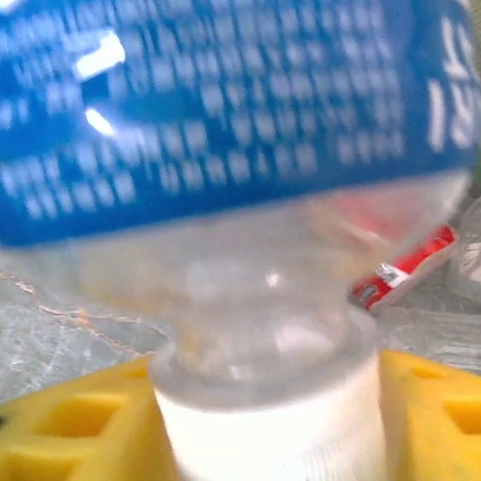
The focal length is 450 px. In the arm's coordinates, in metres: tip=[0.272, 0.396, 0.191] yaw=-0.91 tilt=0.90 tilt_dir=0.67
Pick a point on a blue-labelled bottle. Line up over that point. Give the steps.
Blue-labelled bottle: at (182, 117)
Going straight down, the gripper lands at: (283, 371)
Offset right in the image ≈ -0.010 m
Offset up in the image ≈ 0.019 m
Image right, in the arm's axes = (cos(yaw), sin(yaw)) = (cos(-0.91), sin(-0.91)) = (0.614, -0.790)
Image up, in the arm's axes = (-sin(yaw), cos(yaw)) = (0.790, 0.614)
Move = offset right × image right + offset up × image up = -0.010 × (0.614, -0.790) + 0.019 × (0.790, 0.614) = (0.009, 0.020) m
Goal = tip + move = (0.272, 0.396) + (0.009, 0.020) = (0.281, 0.416) m
Length of the move = √(0.009² + 0.020²) = 0.022 m
Already lined up (within 0.02 m)? 0.022 ≥ 0.02, so no
